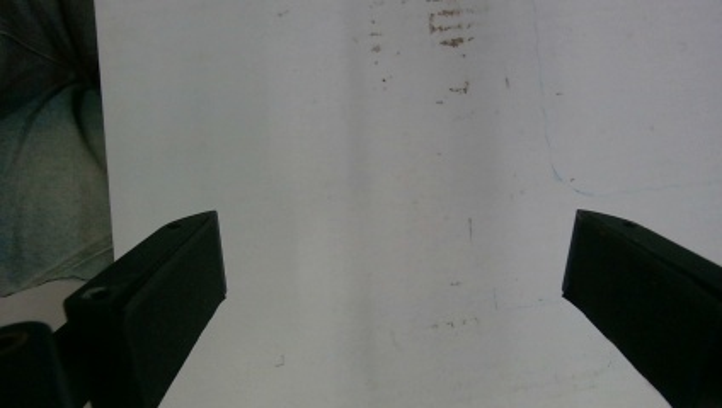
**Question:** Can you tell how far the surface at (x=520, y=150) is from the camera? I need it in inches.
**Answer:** 10.3

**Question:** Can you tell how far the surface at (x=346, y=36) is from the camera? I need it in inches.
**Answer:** 10.0

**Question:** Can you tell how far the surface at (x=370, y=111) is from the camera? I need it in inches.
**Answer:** 10.0

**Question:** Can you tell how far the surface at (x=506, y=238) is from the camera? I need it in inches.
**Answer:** 10.2

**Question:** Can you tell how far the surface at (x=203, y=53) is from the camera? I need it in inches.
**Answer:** 9.7

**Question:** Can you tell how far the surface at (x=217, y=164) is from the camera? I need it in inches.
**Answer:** 9.7

